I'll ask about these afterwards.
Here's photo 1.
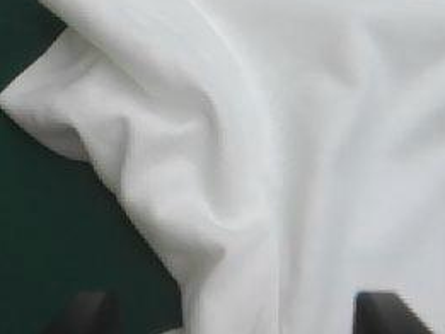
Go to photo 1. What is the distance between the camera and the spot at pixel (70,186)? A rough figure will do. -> approximately 321 mm
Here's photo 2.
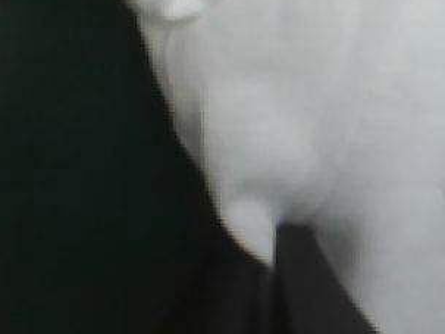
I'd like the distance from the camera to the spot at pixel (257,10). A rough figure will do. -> approximately 110 mm
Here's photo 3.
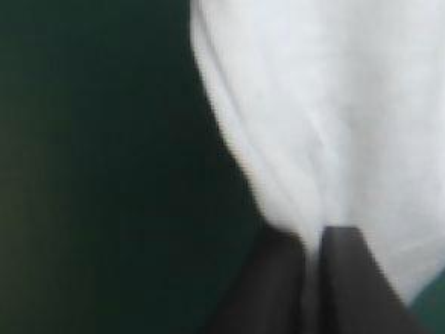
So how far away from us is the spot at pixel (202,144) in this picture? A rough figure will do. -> approximately 187 mm
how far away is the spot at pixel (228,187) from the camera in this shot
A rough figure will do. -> approximately 189 mm
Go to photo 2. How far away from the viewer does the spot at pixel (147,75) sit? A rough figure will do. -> approximately 111 mm
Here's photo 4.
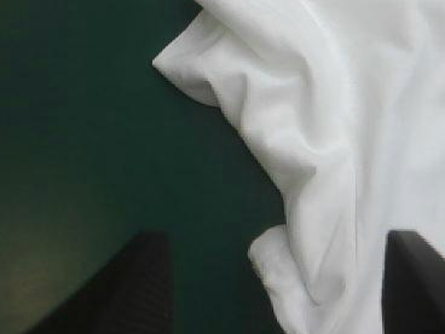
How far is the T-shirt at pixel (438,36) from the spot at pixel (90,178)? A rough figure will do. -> approximately 201 mm
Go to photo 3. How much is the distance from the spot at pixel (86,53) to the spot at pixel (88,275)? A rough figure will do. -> approximately 54 mm
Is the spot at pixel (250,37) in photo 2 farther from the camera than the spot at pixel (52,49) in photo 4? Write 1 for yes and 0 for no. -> 0
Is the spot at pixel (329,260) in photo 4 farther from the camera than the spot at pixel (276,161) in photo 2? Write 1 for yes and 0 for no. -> 1
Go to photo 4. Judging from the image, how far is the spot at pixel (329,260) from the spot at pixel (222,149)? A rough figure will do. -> approximately 82 mm
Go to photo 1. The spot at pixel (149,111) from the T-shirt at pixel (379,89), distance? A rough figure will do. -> approximately 91 mm
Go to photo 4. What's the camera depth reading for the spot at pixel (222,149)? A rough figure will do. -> approximately 319 mm
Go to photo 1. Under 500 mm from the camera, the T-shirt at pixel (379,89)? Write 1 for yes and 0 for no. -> 1
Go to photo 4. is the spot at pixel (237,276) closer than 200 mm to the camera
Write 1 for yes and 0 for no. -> 0
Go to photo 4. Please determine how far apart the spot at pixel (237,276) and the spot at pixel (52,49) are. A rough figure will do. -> approximately 157 mm
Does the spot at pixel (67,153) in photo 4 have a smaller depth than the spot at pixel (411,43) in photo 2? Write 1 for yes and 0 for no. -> 0
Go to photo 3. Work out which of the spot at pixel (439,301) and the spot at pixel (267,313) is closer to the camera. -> the spot at pixel (267,313)
